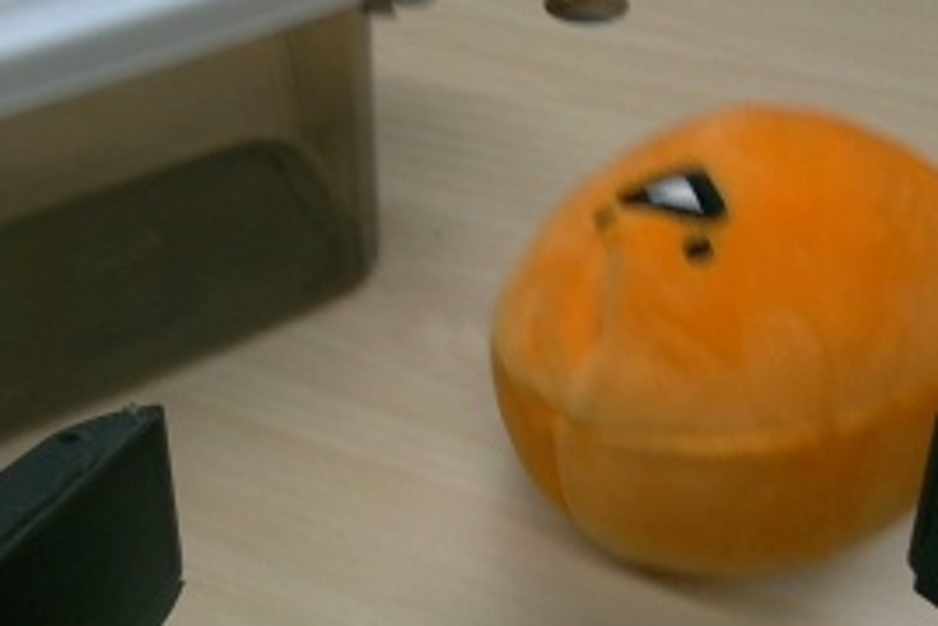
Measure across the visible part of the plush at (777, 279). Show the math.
Physical span ~ 11.3 cm
Endpoints: (691, 574), (826, 115)
Span in the image = sqrt((826 - 691)**2 + (574 - 115)**2) = 478 px
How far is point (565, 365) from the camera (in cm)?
17.2
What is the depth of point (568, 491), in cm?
18.3
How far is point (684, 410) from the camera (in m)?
0.157
